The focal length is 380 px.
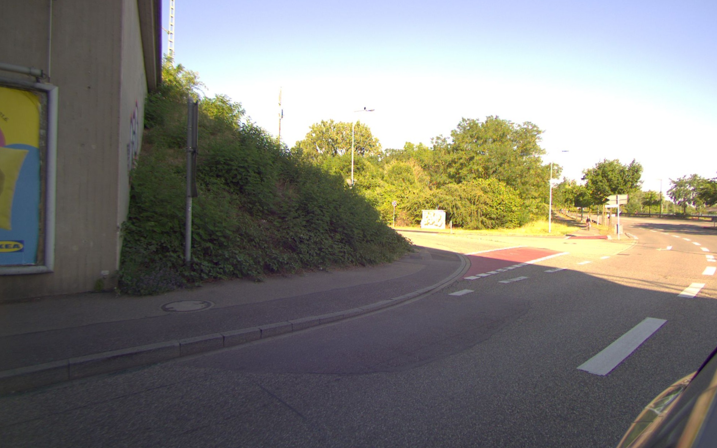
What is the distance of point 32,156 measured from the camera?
554 cm

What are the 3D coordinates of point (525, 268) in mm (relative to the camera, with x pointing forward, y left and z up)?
(11637, -5122, -1304)

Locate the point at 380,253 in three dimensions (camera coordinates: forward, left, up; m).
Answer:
(12.01, -0.70, -0.89)

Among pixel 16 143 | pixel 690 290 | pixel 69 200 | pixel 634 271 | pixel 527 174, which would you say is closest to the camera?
pixel 16 143

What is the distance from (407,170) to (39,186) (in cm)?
4680

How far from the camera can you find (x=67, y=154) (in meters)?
5.85

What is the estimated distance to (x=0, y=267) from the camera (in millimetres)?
5341

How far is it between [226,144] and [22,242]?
27.9 ft

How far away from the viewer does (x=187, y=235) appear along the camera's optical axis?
7433mm

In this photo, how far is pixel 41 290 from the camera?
5720 mm

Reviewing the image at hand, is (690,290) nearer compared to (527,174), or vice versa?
(690,290)

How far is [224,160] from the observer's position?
35.8 ft

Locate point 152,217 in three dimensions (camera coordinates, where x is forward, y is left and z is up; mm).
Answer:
(7549, 4144, 131)

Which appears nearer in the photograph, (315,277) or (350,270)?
(315,277)

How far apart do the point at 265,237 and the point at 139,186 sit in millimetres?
2955

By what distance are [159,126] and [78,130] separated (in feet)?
26.0

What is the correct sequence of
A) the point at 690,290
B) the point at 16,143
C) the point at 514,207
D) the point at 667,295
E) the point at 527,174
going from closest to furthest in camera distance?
the point at 16,143
the point at 667,295
the point at 690,290
the point at 514,207
the point at 527,174

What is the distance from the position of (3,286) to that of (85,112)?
2766 mm

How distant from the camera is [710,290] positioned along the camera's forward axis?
27.7ft

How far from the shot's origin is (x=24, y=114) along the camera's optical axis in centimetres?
547

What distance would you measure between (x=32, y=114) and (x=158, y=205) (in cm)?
255

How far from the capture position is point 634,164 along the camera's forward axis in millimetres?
41046

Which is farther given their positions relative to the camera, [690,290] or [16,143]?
[690,290]
